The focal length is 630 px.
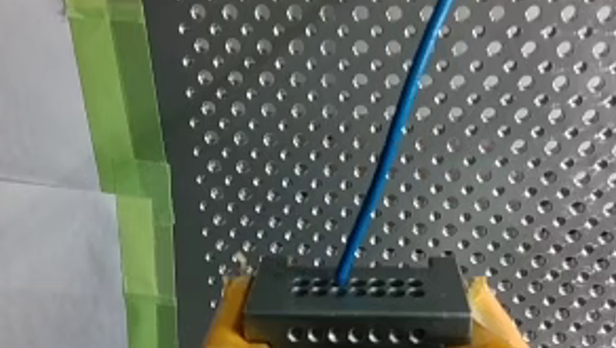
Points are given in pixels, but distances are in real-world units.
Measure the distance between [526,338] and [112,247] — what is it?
1.004ft

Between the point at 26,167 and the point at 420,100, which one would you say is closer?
the point at 420,100

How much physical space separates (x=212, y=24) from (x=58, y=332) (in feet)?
0.938

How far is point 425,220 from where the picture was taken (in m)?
0.420

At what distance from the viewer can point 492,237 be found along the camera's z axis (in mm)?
416

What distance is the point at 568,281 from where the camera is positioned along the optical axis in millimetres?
417

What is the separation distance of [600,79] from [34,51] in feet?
1.166

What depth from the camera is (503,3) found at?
365mm

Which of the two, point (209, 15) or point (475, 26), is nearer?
point (475, 26)

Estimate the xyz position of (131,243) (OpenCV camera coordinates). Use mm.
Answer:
(-128, 51, 469)

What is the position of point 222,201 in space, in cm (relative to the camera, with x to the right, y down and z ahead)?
(-5.9, 1.9, 44.3)

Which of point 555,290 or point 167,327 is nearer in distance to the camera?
point 555,290

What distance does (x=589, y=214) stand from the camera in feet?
1.307

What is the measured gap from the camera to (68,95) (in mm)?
437

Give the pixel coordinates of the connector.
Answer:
[357, 296]

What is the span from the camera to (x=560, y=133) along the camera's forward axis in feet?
1.261

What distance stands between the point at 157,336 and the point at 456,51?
1.012 feet

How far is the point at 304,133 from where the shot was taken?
0.415 metres
